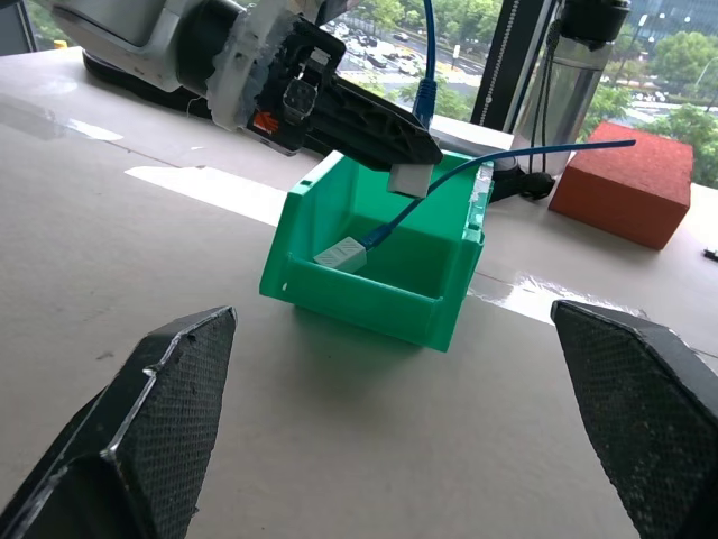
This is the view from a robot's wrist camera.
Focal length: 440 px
[request] closer to camera: the teal bin located at (369, 294) or pixel (141, 440)?
[reply] pixel (141, 440)
[request] closer to camera: pixel (109, 258) or pixel (430, 499)?
[reply] pixel (430, 499)
[request] closer to camera: pixel (710, 224) or pixel (118, 39)?
[reply] pixel (118, 39)
[request] closer to camera: pixel (355, 199) or pixel (377, 460)?
[reply] pixel (377, 460)
[request] Between the teal bin located at (369, 294) and pixel (355, 199), what's the distance?
[reply] 145 mm
